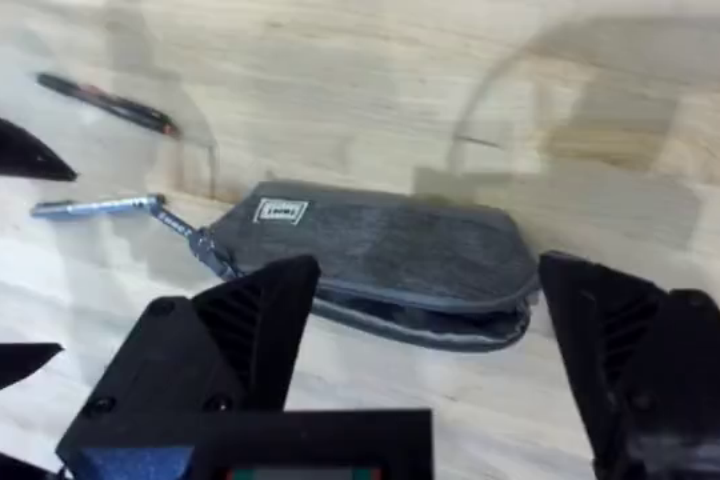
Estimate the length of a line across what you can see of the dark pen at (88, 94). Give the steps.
Real size ≈ 13.1 cm
Endpoints: (39, 74), (178, 130)
Size in the image = √((178 − 39)² + (130 − 74)²) = 150 px
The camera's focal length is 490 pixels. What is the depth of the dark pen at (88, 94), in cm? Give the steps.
Distance from the camera = focal length × real size / size in the image = 490 × 13.1 / 150 = 42.8 cm
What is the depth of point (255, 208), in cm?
35.0
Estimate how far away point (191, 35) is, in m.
0.379
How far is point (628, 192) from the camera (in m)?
0.331
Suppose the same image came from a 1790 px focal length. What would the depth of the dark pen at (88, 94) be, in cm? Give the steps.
Distance from the camera = focal length × real size / size in the image = 1790 × 13.1 / 150 = 156.3 cm
